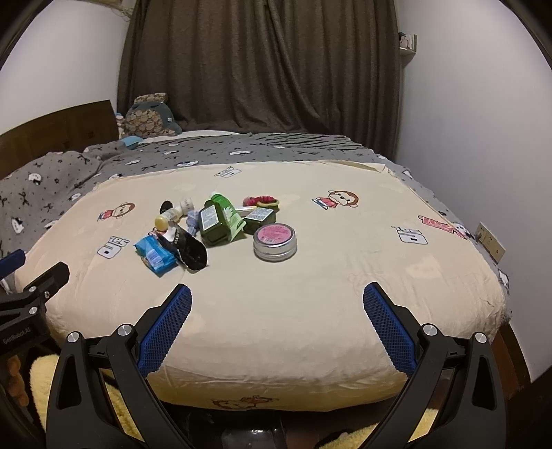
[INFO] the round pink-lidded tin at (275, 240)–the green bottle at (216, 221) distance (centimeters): 11
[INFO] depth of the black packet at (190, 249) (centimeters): 30
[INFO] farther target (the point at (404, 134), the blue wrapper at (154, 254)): point at (404, 134)
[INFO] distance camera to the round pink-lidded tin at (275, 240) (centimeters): 32
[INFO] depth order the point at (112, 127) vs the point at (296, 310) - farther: point at (112, 127)
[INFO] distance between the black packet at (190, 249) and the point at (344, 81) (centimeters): 179
